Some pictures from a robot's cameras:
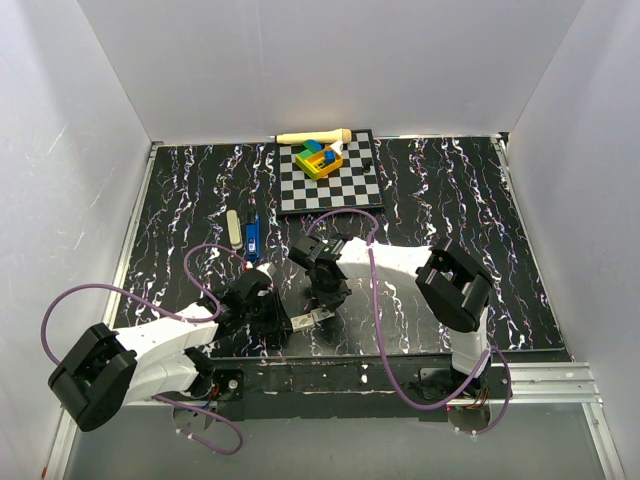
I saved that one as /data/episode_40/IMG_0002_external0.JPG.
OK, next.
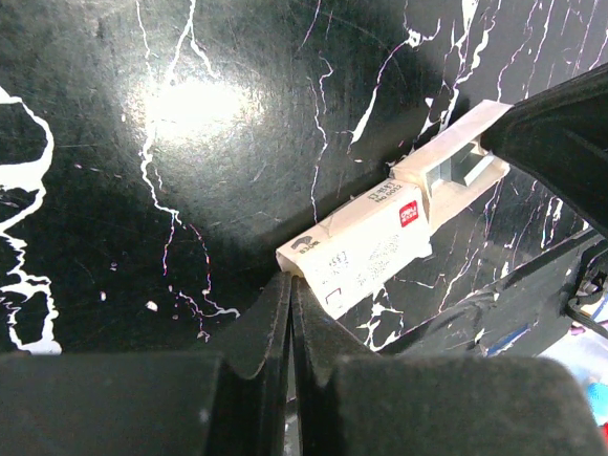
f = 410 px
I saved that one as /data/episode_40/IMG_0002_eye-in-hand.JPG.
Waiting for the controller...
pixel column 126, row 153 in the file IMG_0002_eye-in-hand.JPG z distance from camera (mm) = 100
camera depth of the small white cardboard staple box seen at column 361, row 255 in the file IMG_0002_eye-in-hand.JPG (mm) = 141
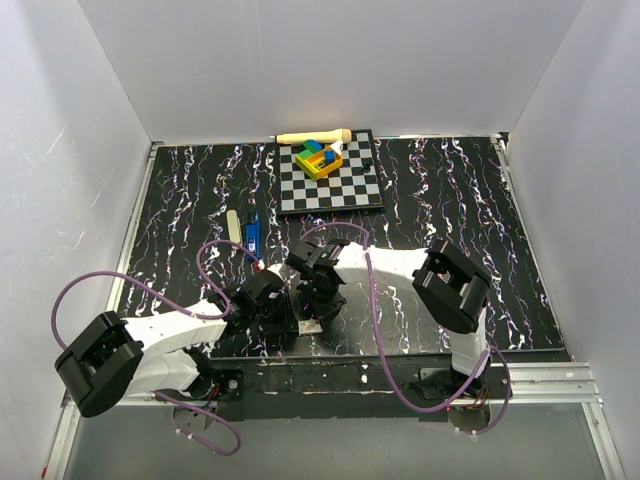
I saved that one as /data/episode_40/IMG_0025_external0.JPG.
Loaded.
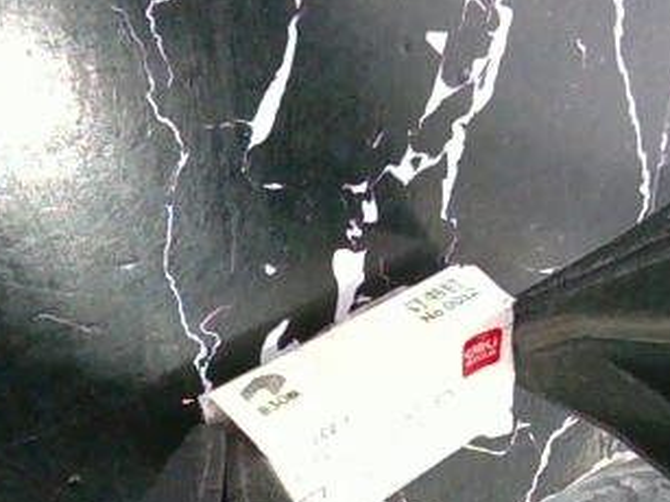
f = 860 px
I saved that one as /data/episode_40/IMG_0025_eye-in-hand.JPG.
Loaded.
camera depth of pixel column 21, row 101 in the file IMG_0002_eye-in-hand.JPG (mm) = 83
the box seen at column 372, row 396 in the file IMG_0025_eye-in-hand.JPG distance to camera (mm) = 140
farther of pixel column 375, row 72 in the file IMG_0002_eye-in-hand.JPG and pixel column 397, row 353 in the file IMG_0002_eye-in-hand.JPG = pixel column 397, row 353 in the file IMG_0002_eye-in-hand.JPG
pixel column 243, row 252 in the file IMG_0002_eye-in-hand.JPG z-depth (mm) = 135
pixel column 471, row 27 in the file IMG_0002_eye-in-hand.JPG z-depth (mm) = 151
